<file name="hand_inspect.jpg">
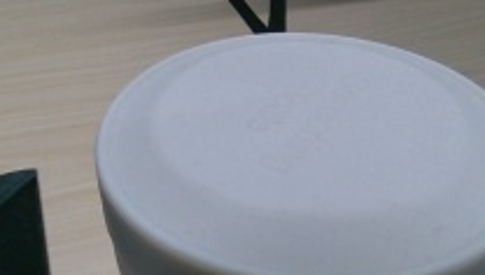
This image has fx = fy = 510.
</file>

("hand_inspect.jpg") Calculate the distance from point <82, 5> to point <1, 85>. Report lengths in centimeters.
16.9
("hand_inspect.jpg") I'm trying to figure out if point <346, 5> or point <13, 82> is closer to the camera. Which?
point <13, 82>
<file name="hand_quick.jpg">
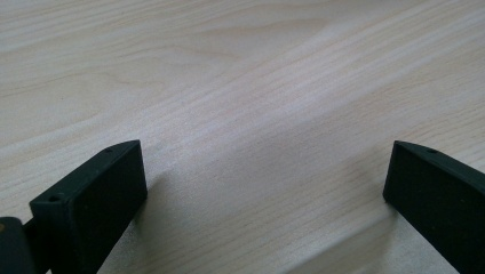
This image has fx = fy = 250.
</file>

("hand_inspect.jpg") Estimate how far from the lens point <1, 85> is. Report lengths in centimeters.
37.8
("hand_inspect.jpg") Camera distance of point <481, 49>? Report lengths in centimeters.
41.4
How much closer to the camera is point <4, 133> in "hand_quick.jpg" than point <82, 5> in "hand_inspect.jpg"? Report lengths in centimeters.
37.0
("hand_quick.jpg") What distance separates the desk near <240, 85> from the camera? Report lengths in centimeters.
16.4
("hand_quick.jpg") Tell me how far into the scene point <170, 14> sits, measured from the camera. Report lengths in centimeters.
19.1
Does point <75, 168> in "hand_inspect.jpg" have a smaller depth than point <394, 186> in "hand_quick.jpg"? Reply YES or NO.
NO
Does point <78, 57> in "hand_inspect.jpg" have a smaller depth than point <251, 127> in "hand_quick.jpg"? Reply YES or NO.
NO
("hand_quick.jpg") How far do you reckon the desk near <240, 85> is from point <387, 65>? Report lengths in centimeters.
10.4
